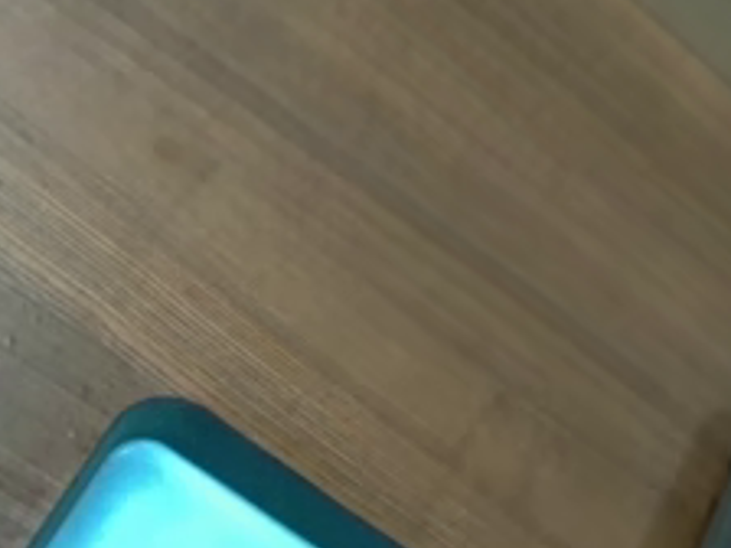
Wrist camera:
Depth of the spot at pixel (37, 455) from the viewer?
~385 millimeters
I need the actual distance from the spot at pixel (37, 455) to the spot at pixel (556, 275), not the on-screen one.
~269 millimeters
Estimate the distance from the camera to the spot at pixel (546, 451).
~488 millimeters
